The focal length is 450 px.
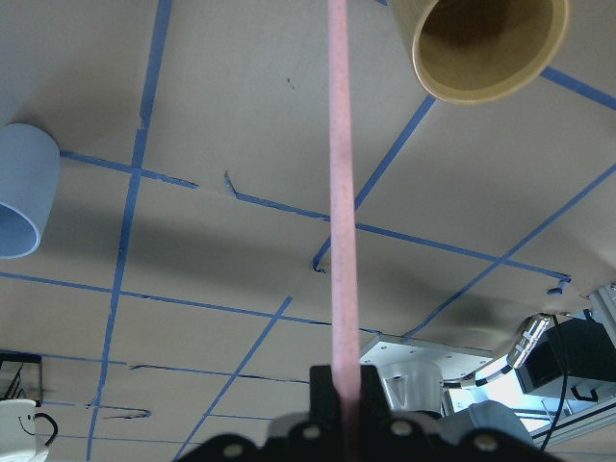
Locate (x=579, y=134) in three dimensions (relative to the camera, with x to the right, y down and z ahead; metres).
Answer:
(0.276, -0.099, 0.457)

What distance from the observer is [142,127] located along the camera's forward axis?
0.418m

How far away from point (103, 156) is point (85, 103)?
61 millimetres

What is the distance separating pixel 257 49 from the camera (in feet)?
1.202

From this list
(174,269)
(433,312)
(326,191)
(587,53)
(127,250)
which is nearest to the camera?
(587,53)

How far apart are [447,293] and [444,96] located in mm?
472

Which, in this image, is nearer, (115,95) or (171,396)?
(115,95)

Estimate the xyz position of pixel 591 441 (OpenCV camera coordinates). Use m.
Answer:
(0.888, 0.664, 1.401)

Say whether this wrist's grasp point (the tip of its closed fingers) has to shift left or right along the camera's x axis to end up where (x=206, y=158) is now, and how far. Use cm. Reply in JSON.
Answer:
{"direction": "left", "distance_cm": 11.6}

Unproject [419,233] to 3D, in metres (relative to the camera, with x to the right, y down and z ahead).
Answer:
(0.138, 0.003, 0.567)

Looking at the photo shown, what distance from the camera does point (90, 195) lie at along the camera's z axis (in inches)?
19.00

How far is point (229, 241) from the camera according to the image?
55.5cm

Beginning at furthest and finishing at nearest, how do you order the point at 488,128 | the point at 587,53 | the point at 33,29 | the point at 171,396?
the point at 171,396, the point at 488,128, the point at 587,53, the point at 33,29

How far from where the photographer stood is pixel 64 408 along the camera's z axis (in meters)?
0.956

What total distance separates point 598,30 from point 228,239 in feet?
1.397

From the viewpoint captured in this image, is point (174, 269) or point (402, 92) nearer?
point (402, 92)

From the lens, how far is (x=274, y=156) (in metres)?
0.455

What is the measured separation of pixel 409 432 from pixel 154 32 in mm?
348

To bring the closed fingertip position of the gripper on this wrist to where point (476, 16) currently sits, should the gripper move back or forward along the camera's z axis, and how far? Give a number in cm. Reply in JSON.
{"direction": "forward", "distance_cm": 14.1}

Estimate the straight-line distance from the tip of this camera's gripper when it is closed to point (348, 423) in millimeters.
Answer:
27

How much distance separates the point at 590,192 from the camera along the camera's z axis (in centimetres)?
52.6

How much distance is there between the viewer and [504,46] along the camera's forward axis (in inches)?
10.97

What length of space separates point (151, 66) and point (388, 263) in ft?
1.259

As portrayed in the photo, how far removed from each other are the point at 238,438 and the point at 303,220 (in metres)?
0.432

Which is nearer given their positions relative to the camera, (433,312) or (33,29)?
(33,29)

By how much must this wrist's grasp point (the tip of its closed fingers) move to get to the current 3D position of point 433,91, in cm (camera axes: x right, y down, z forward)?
(6.0, -13.9, 10.1)

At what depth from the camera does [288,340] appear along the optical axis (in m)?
0.773
